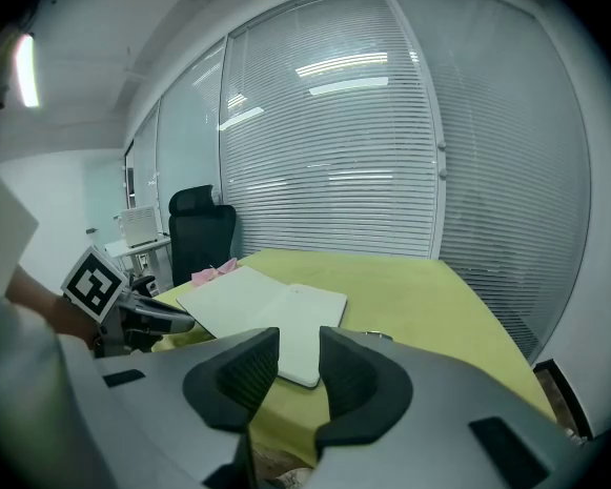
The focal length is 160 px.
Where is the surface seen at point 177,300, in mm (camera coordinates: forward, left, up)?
(236, 238, -103)

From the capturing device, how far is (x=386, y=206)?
0.569 m

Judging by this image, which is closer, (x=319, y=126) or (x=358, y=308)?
(x=358, y=308)

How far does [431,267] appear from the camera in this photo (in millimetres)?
456

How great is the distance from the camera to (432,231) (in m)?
0.517

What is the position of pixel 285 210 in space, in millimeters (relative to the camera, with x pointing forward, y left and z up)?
(740, 95, 160)

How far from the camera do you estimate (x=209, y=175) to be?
87.8 cm

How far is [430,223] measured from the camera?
515 millimetres

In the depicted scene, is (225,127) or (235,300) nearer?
(235,300)

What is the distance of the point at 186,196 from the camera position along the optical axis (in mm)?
787

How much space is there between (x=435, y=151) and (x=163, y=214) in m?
2.074

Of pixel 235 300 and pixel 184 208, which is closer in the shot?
pixel 235 300

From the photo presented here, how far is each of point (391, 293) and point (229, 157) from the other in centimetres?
100.2

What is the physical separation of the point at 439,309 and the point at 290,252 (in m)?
0.571

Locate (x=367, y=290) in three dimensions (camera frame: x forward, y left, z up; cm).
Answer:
(36.0, -15.0, -11.1)

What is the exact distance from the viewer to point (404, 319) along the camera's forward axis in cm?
25.1

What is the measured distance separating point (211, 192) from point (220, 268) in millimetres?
504

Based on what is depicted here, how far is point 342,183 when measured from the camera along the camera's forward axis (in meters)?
0.614

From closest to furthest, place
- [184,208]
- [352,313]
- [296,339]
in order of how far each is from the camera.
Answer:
[296,339], [352,313], [184,208]

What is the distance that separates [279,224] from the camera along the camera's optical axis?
77.0cm

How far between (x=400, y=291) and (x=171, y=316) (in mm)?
450

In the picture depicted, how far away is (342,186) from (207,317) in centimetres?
61.5

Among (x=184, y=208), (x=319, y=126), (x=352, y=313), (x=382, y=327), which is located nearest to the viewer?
(x=382, y=327)
